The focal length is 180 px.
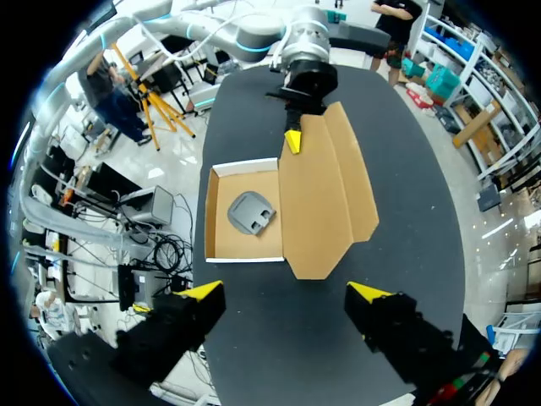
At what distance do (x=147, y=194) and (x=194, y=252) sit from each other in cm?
88.4

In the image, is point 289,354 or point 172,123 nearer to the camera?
point 289,354

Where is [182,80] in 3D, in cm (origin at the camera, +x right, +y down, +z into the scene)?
(-97.1, -131.6, 112.2)

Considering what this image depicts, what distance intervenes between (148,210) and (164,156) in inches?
32.88

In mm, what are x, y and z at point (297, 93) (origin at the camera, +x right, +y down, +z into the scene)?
(25, -215, 254)

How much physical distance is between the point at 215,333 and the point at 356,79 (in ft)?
3.04

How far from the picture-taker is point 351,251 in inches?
12.98

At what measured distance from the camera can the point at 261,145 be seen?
41.2 cm

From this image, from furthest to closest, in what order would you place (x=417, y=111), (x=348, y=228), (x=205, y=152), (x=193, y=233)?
(x=417, y=111), (x=193, y=233), (x=205, y=152), (x=348, y=228)

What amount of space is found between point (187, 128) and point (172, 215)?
87.3 cm

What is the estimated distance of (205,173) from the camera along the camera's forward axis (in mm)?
401

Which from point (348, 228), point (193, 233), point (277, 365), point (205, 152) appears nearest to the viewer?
point (348, 228)

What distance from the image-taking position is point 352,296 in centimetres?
9.2

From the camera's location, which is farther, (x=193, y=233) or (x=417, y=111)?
(x=417, y=111)

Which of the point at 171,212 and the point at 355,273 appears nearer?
the point at 355,273

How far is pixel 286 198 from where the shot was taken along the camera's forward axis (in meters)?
0.33

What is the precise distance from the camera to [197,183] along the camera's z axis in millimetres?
1276

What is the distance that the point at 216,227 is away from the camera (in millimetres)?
356

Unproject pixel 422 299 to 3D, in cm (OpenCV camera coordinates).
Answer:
(32.6, 19.4, 28.4)

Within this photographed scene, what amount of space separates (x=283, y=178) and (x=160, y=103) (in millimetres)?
1555

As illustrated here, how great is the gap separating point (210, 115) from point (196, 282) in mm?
483

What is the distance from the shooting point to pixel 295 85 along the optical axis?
9.22 inches

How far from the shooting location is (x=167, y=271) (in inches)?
37.89
